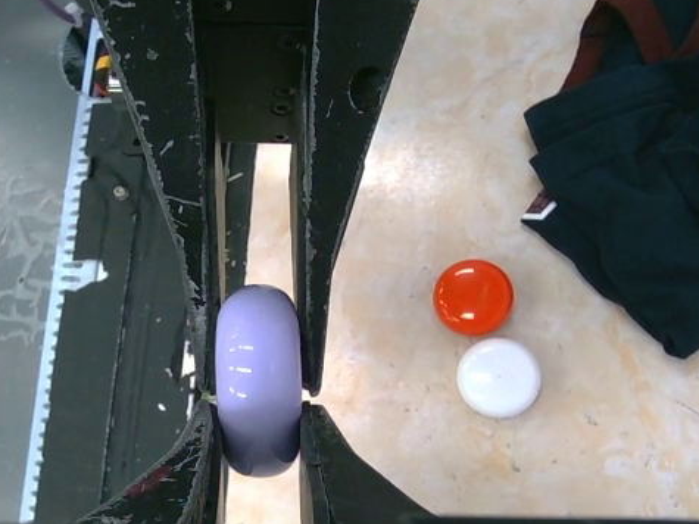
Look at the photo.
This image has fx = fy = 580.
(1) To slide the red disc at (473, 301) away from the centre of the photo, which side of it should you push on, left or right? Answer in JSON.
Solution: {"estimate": "left"}
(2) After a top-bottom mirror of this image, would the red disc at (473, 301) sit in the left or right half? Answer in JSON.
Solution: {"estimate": "right"}
